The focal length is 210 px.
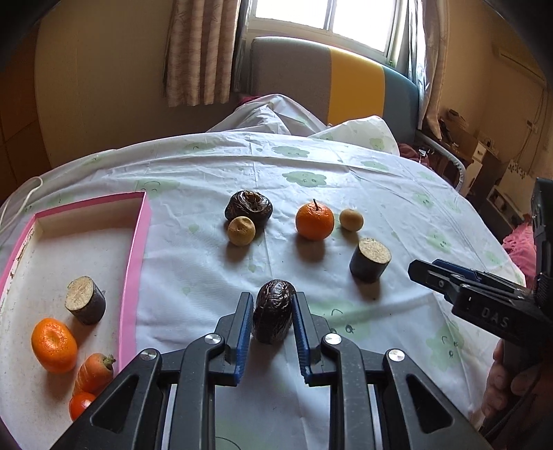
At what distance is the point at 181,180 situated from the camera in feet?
0.847

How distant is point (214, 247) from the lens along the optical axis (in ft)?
0.629

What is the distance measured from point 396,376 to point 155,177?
322 millimetres

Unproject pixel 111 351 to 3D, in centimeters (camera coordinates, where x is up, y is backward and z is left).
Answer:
(-7.8, -10.5, 11.6)

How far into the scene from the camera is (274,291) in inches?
4.93

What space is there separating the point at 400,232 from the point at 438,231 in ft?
0.319

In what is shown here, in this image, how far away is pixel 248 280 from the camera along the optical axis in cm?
17.2

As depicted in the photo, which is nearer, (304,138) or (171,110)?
(304,138)

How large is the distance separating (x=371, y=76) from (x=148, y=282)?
1.335 metres

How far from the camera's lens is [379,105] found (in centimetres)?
92.9

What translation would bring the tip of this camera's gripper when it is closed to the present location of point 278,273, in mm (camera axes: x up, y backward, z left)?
(7, -50, -6)

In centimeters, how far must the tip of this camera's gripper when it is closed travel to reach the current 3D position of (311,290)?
5.3

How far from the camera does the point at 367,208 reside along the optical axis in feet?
0.890

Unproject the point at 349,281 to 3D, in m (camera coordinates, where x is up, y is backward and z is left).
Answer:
(-0.036, -0.182, -0.070)

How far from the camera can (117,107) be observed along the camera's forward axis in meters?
0.789

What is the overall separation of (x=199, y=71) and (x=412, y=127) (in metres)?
1.326

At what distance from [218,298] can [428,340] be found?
0.190 meters

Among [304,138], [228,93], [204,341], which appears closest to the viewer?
[204,341]

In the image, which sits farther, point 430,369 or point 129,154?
point 129,154

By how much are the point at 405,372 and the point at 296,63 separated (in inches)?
43.74

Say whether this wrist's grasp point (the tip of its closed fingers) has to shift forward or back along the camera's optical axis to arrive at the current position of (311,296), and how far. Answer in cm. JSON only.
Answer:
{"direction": "forward", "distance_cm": 3.7}

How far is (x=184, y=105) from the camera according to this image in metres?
0.876

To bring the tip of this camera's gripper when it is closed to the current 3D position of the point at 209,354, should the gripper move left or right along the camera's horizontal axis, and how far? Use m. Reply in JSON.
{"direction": "left", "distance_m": 0.023}

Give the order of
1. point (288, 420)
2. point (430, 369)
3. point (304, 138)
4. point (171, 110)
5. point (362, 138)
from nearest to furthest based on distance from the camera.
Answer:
1. point (288, 420)
2. point (430, 369)
3. point (304, 138)
4. point (362, 138)
5. point (171, 110)

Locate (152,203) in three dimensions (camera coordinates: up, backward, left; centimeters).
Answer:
(4.5, -22.3, 14.3)

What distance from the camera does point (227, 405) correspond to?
0.101m

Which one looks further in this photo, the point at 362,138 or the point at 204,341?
the point at 362,138
